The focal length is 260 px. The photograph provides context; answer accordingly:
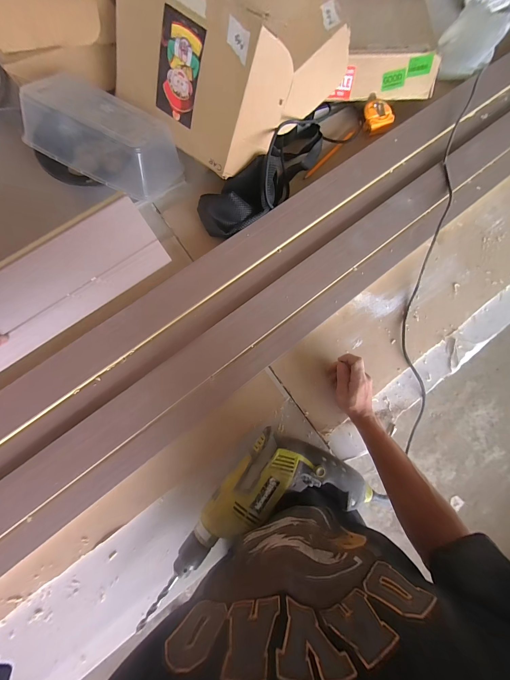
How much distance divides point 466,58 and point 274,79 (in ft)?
1.846

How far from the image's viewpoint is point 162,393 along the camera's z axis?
0.461 meters

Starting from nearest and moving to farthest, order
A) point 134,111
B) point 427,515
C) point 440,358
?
point 427,515 → point 134,111 → point 440,358

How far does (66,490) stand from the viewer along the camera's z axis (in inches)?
16.59

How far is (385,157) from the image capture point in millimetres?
563

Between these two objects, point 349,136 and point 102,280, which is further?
point 349,136

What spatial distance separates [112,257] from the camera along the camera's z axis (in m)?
0.409

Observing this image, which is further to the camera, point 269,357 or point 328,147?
point 328,147

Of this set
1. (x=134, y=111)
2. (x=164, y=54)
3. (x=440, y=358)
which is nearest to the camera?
(x=164, y=54)

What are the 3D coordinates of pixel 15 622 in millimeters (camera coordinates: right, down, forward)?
(-384, 453, 410)

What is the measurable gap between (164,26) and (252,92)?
0.170 meters

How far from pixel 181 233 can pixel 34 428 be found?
44.4 centimetres

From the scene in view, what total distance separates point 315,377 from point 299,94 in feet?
1.789

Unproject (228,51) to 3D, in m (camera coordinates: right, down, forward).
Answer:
(-0.040, -0.433, 0.383)

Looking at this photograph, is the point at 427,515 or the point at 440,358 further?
the point at 440,358

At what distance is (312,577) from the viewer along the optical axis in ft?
0.873

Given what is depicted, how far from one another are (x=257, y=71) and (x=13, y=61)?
0.460m

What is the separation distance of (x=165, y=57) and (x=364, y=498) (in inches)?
32.44

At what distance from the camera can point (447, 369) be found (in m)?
0.534

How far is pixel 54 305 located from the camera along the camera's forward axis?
0.400 metres

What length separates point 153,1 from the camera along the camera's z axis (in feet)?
1.278

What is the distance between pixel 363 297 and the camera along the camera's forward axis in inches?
21.14

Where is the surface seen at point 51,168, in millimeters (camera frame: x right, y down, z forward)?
(-380, -319, 478)
